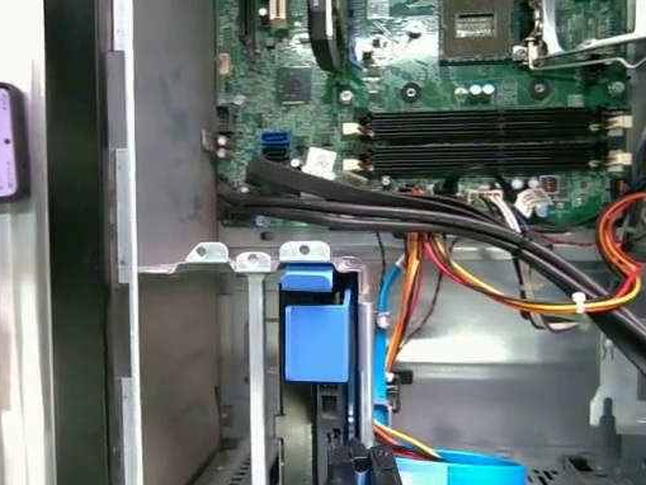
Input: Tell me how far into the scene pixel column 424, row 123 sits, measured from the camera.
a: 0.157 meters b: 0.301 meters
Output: b: 0.301 meters
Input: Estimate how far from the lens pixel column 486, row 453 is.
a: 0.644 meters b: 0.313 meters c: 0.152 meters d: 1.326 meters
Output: b: 0.313 meters
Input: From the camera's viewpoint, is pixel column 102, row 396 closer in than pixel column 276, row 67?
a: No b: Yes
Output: b: Yes
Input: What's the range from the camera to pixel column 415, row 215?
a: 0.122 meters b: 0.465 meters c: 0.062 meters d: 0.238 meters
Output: d: 0.238 meters
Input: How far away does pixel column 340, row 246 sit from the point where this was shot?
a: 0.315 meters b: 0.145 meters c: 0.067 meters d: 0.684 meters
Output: a: 0.315 meters
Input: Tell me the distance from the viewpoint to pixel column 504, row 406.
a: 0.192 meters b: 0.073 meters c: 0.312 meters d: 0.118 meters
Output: c: 0.312 meters
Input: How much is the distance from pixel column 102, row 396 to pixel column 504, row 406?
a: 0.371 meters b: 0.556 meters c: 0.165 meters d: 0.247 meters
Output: d: 0.247 meters
